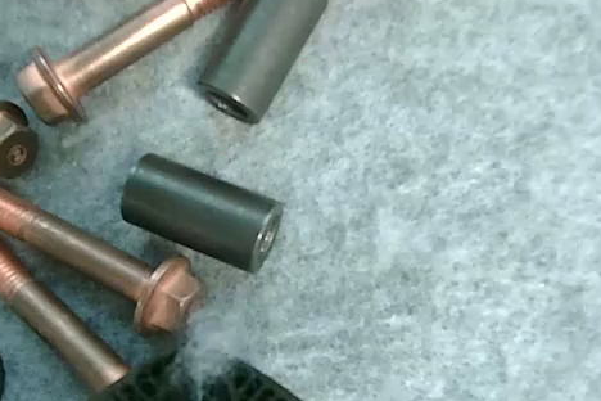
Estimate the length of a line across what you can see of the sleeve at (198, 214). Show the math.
True span ≈ 1.6 cm
Edge pixels: (186, 246), (213, 177)
Span in the image = sqrt((213 - 186)^2 + (246 - 177)^2) = 74 px
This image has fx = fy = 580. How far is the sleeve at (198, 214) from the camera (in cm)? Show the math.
Distance from the camera = focal length * true span / span in the image = 580 * 1.6 / 74 = 12.5 cm
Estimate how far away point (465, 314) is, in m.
0.131
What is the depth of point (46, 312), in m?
0.136
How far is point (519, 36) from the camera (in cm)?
13.8
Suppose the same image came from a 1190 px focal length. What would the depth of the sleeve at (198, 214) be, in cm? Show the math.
Distance from the camera = focal length * true span / span in the image = 1190 * 1.6 / 74 = 25.7 cm
